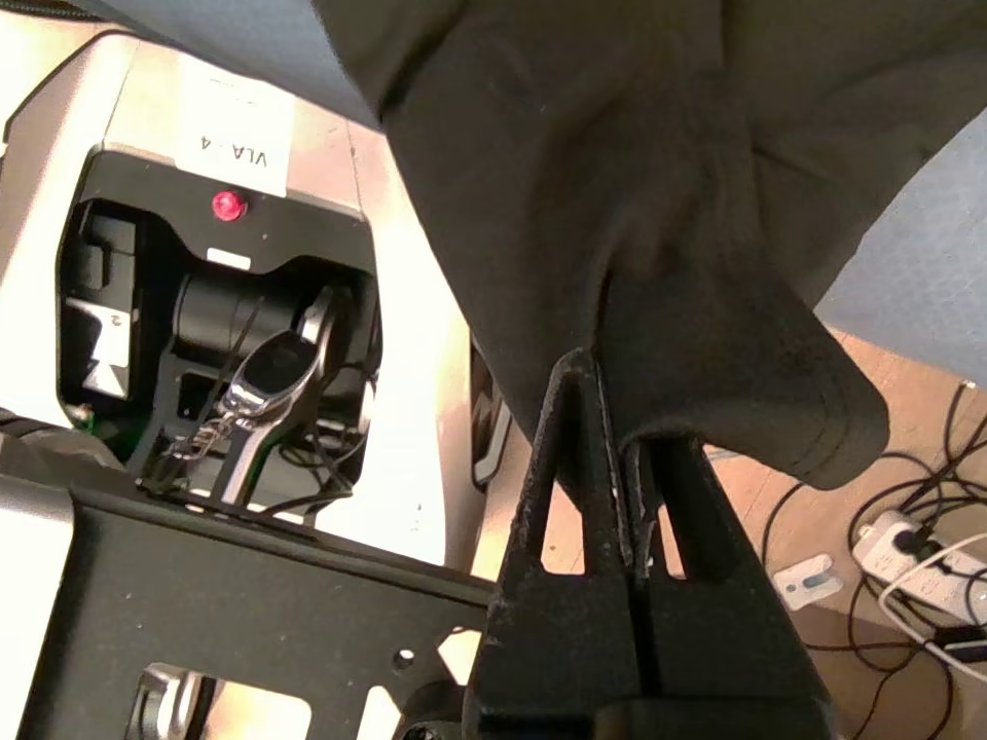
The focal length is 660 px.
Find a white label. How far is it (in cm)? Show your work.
Pixel: (233, 111)
Edge pixels: (178, 112), (290, 140)
Size in the image = sqrt((290 - 178)^2 + (140 - 112)^2) = 115 px
True size ≈ 9.9 cm
Distance = focal length * true size / size in the image = 660 * 9.9 / 115 = 56.8 cm
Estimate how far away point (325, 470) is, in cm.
68.2
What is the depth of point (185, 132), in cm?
56.0
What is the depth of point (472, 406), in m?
0.650
